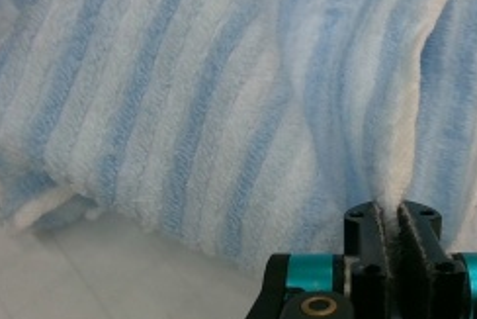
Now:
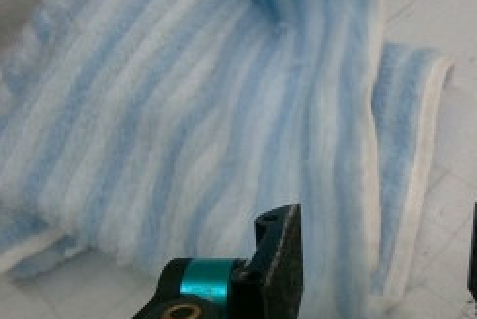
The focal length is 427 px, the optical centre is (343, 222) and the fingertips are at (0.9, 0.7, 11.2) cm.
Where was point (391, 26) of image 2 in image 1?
out of view
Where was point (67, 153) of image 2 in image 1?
[75, 97]
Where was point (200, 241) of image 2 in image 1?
[247, 217]
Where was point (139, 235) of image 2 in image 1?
[162, 202]
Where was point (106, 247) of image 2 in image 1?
[127, 214]
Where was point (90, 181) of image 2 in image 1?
[101, 131]
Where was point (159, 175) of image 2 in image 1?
[181, 124]
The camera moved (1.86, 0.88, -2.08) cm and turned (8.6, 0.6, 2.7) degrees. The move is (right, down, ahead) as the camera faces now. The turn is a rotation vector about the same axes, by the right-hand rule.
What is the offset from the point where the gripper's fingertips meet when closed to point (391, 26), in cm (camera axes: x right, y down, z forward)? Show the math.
Match in image 1: out of view, so can't triangulate
Depth ≈ 24.1 cm
Right of the camera = (x - centre x) * depth / focal length = (391 - 343) * 24.1 / 427 = 2.7 cm
Down from the camera = (y - centre y) * depth / focal length = (26 - 222) * 24.1 / 427 = -11.1 cm
Offset = (right, down, depth) - fingertips = (2.7, -11.1, 24.1) - (0.9, 0.7, 11.2) = (1.8, -11.8, 12.9) cm
Between the fingers? no
